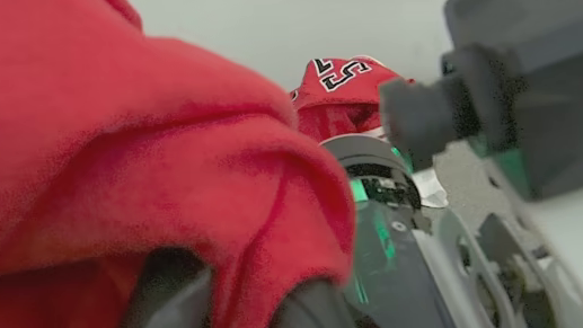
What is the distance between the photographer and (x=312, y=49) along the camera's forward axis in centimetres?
103.9

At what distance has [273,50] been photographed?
956 millimetres

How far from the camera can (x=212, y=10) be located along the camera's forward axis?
812 millimetres

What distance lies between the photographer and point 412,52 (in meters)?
1.323
